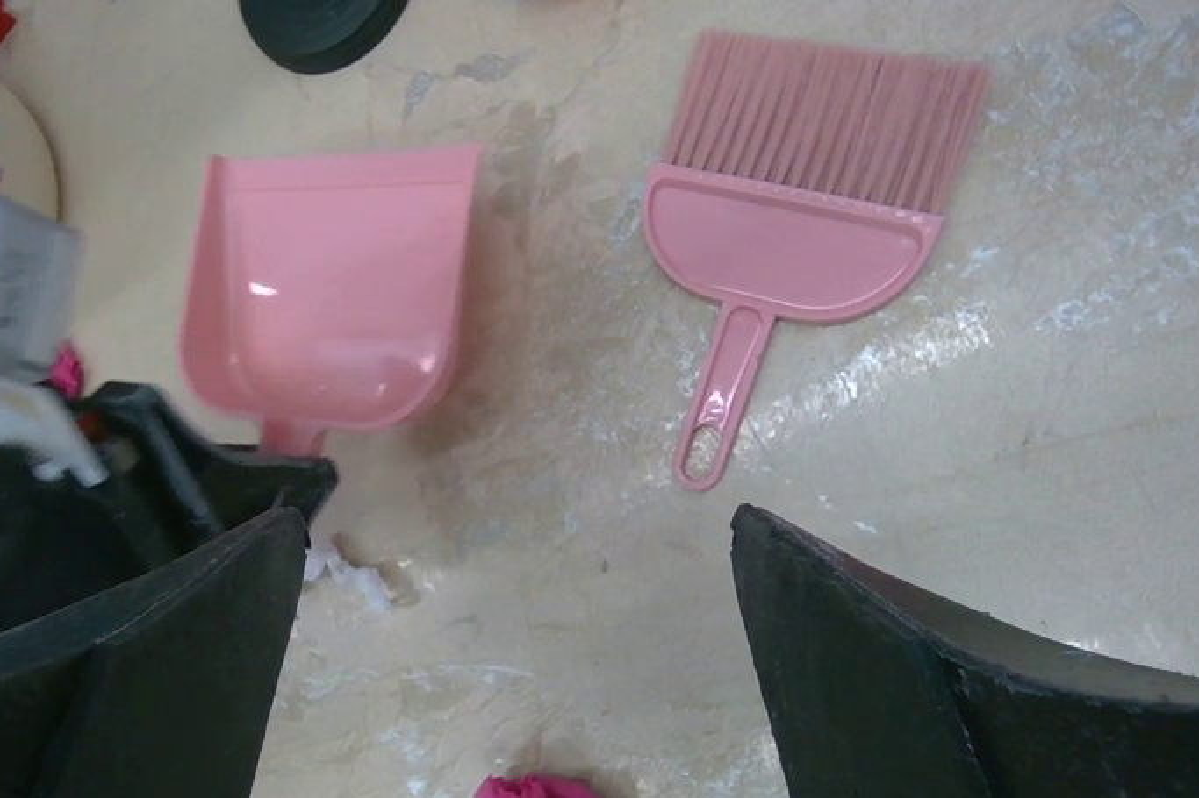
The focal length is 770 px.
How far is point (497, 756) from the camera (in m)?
0.353
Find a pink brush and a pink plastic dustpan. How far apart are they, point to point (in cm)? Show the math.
Pink brush: pixel (797, 188), depth ≈ 31.8 cm
Pink plastic dustpan: pixel (327, 263), depth ≈ 36.0 cm
Gap in the image plane ≈ 20.9 cm
Depth gap = 36.0 - 31.8 = 4.2 cm
Straight-line distance = √(gap in the image plane² + depth gap²) = √(20.9² + 4.2²) = 21.3 cm
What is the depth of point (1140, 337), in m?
0.275
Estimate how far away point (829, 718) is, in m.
0.098
